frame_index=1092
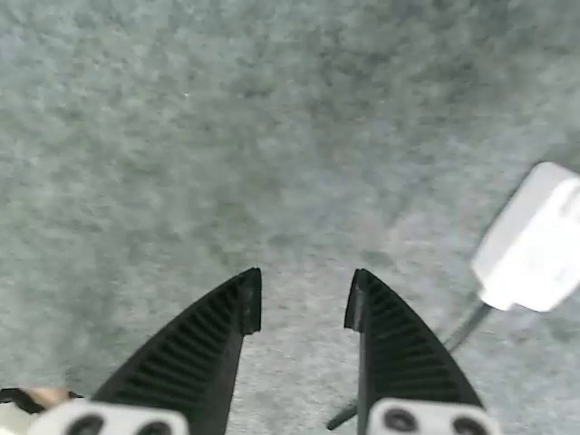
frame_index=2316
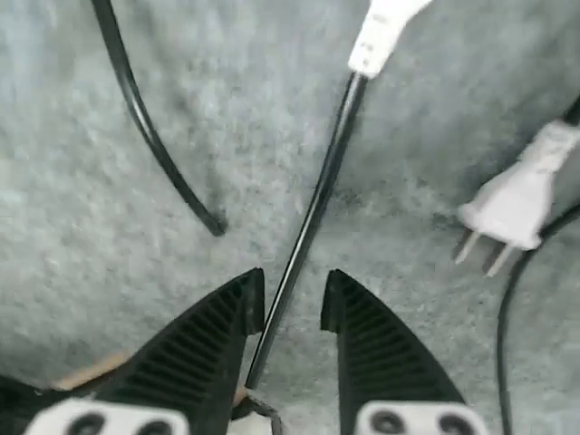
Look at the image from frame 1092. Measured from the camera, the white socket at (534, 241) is 0.151 m away.
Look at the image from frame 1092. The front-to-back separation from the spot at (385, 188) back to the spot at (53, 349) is 0.072 m.
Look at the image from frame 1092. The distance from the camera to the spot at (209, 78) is 0.146 m.
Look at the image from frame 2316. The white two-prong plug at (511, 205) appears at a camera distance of 0.140 m.
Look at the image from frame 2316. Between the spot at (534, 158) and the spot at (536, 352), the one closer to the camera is the spot at (534, 158).
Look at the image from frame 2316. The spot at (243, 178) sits 0.144 m from the camera.
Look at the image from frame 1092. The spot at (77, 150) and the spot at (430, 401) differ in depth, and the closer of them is the spot at (430, 401).
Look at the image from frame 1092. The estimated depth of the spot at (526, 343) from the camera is 0.200 m.
